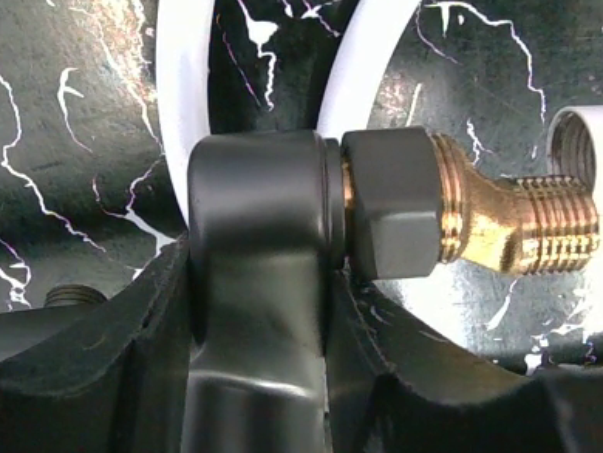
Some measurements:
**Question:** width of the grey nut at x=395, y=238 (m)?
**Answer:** 0.015 metres.

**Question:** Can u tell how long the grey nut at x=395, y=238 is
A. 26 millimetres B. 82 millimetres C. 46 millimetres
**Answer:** A

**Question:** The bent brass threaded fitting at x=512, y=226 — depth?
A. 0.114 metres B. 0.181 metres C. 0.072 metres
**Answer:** A

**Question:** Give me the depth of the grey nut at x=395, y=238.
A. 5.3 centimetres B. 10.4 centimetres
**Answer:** B

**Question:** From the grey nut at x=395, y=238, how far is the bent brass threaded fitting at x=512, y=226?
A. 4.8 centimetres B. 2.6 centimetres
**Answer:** B

